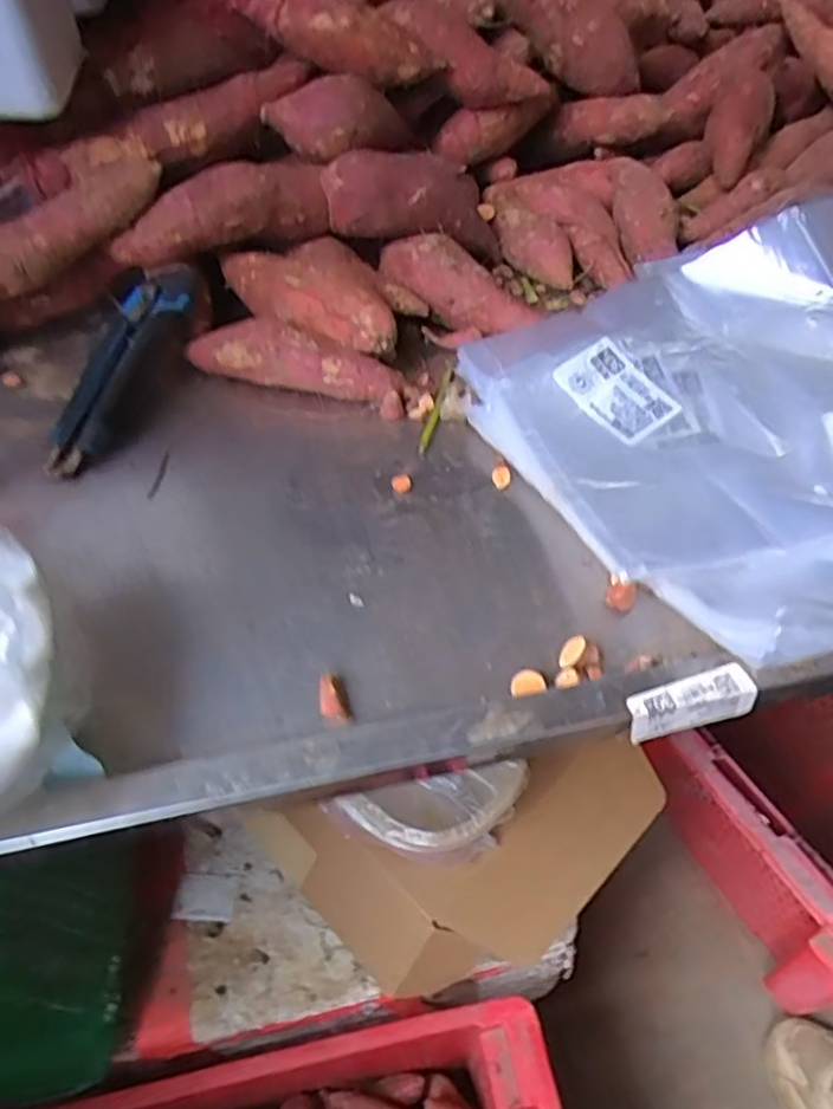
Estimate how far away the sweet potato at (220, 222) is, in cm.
47.5
